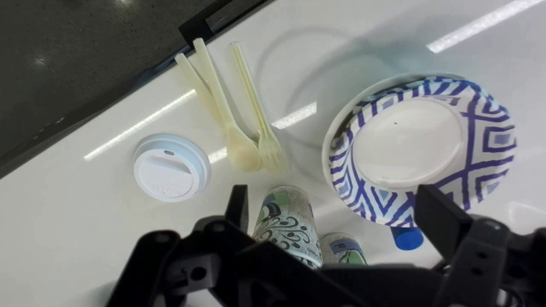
Q: From the camera's viewpoint, is the white lid at (172, 168) closer in than the point at (338, 275)? Return JSON.
A: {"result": false}
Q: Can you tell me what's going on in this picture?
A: A black robotic gripper hangs over a shiny white table holding pale utensils, a white cup lid, patterned paper tableware and a few other items.
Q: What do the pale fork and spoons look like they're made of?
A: They look like they're made of plastic.
